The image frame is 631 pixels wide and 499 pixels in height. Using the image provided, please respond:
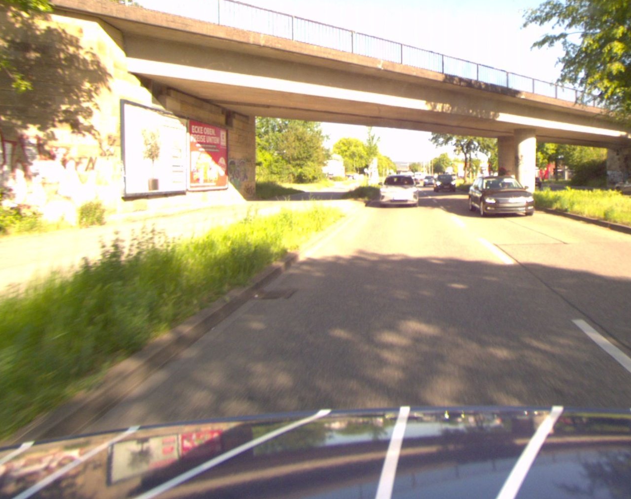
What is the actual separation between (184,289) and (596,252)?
8072mm

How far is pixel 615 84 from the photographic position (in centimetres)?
1277

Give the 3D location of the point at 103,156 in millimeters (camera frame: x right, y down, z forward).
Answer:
(-5450, -2550, 13204)

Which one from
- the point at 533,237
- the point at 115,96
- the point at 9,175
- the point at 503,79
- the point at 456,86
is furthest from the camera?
the point at 503,79

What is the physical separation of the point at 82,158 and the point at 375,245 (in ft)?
25.9

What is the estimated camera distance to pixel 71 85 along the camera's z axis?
40.7 feet

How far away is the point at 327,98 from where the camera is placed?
17.2 metres

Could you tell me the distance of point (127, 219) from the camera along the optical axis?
14506 mm

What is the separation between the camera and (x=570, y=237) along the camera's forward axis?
36.0ft

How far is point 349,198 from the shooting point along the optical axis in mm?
27828

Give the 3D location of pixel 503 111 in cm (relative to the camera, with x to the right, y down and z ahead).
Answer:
(1041, -744, 2265)

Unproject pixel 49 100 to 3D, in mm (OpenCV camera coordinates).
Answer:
(-6360, -3730, 12260)

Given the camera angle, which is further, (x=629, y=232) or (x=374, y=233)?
(x=374, y=233)

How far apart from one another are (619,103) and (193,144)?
15275mm

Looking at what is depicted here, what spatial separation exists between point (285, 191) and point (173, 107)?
50.7 ft

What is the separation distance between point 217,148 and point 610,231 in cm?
1534

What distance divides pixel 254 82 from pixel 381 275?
34.6 feet

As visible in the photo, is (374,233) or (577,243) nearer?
(577,243)

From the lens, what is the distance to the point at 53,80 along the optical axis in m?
12.2

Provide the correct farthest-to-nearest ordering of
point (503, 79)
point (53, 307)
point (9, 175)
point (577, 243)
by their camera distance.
point (503, 79) → point (9, 175) → point (577, 243) → point (53, 307)

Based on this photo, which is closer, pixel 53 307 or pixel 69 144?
pixel 53 307

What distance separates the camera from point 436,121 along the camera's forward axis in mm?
22673

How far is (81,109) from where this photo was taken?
41.3 ft
